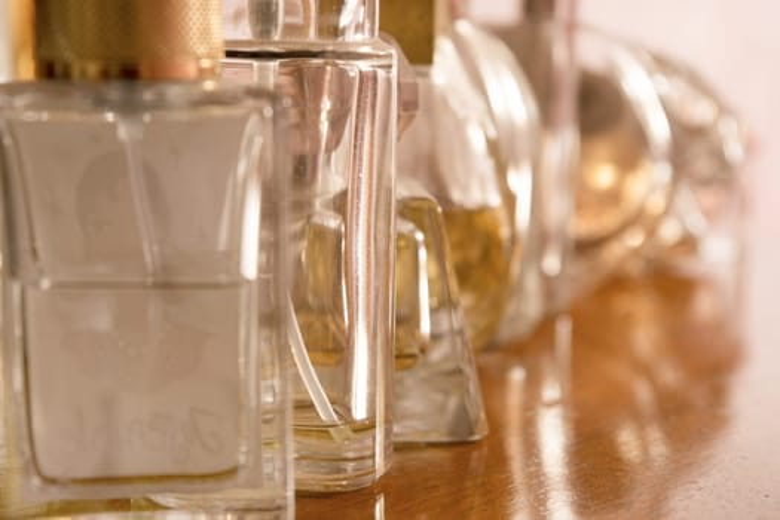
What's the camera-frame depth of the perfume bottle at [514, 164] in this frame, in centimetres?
about 46cm
